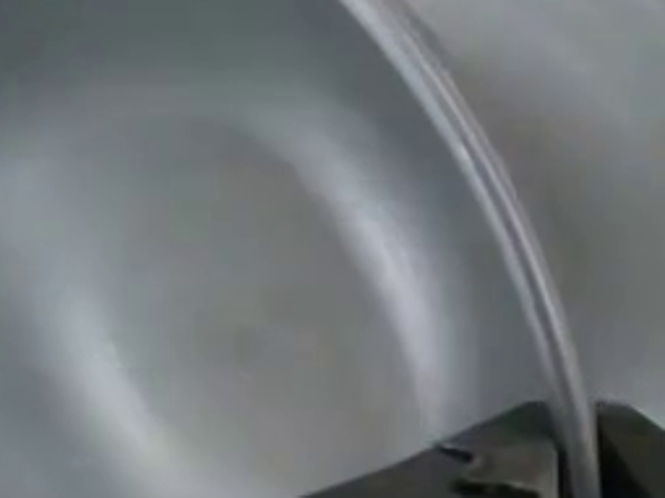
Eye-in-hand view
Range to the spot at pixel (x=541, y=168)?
0.16 m
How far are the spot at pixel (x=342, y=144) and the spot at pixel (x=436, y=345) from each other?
0.03 m
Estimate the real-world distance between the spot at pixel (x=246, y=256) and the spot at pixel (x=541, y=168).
0.06 m
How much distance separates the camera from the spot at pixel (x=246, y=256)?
0.14 m
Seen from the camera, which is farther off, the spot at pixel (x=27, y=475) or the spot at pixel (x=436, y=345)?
the spot at pixel (x=27, y=475)
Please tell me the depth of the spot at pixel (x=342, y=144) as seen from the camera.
0.13 m
